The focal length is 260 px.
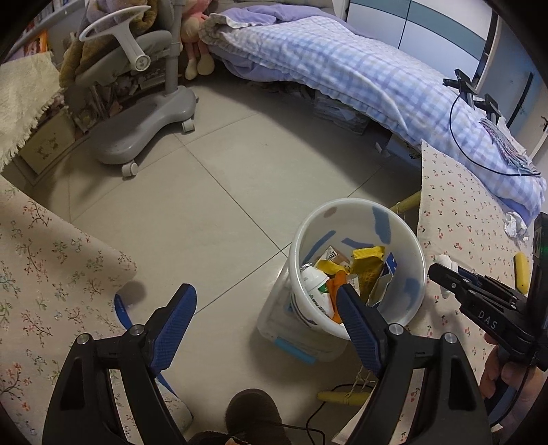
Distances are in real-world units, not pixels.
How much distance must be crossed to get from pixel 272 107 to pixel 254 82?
286 mm

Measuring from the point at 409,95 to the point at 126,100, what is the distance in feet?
4.741

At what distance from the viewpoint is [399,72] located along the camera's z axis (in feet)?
1.341

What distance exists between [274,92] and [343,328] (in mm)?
1230

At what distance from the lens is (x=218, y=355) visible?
43.5cm

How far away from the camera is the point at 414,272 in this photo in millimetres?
235

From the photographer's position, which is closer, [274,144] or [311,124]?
[274,144]

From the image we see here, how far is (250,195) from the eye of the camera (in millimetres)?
660

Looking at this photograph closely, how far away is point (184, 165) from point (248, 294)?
52.1cm

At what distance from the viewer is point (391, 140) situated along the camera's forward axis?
78.6cm

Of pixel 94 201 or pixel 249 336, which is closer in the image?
pixel 249 336

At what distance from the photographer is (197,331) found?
1.504 feet

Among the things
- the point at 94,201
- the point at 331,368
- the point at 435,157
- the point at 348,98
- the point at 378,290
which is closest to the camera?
the point at 378,290

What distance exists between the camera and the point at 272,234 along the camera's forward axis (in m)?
0.598

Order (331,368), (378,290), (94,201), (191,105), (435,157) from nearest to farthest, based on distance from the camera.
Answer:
1. (378,290)
2. (435,157)
3. (331,368)
4. (94,201)
5. (191,105)

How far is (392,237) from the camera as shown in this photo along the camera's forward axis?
0.282m

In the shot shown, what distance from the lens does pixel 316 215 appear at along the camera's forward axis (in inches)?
10.46

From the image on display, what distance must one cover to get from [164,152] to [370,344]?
0.917m

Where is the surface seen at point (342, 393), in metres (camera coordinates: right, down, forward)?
(0.153, 0.334, 0.319)

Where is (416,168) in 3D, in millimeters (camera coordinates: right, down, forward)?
(719, -303, 800)

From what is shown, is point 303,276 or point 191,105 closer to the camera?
point 303,276

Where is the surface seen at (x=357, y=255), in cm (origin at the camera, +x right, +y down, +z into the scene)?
(12.5, 3.3, 27.5)

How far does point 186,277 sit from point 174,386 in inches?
11.84
